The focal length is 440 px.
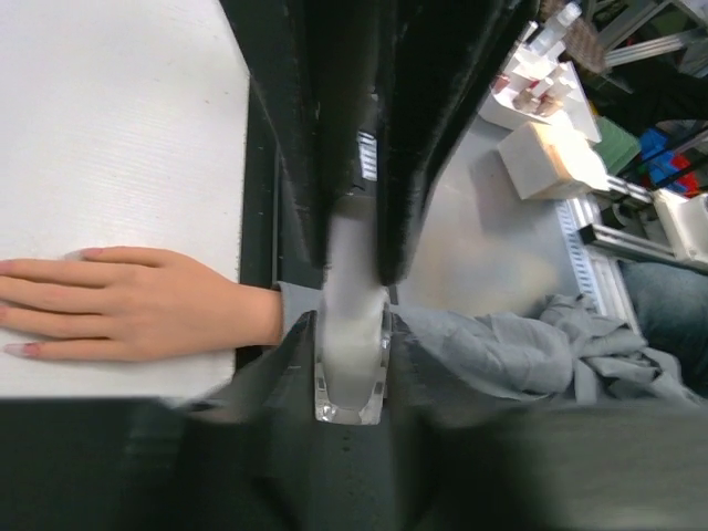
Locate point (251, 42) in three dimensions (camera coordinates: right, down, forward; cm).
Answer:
(-1.8, -4.0, 7.4)

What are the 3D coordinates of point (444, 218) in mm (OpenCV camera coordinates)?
(110, -68, 547)

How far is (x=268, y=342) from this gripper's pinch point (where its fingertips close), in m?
0.207

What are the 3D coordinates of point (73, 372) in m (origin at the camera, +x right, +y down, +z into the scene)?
(-0.193, 0.068, 0.293)

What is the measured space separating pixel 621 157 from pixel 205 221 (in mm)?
2769

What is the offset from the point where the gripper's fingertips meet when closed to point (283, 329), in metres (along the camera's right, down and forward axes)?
(-0.054, 0.026, 0.182)

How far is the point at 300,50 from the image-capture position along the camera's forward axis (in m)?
0.073

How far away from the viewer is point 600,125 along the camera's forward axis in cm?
244.1

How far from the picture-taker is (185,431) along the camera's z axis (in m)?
0.039

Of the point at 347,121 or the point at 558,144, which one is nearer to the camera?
the point at 347,121

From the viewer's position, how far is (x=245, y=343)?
1.099 feet

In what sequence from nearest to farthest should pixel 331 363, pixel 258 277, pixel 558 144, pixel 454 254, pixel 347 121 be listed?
1. pixel 347 121
2. pixel 331 363
3. pixel 258 277
4. pixel 454 254
5. pixel 558 144

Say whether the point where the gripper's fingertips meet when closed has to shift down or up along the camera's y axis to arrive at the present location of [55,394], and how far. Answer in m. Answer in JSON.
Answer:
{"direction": "down", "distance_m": 0.064}

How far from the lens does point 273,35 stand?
7.2cm

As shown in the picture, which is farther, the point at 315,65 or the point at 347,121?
the point at 347,121

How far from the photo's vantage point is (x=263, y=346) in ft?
1.179

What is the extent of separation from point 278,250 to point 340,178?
0.312 m

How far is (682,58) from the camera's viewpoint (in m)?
2.500

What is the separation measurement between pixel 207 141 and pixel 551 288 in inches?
18.86

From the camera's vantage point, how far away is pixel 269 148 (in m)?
0.457

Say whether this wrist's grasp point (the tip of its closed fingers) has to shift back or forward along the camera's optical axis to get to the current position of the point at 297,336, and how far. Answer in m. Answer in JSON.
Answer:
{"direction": "back", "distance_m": 0.029}

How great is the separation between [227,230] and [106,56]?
0.203 metres

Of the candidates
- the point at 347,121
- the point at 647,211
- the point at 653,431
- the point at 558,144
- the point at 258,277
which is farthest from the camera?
the point at 647,211

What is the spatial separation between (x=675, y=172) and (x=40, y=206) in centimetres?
307.8

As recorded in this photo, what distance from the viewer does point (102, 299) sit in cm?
29.3

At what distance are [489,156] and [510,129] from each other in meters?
0.099

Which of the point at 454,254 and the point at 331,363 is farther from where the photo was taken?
the point at 454,254
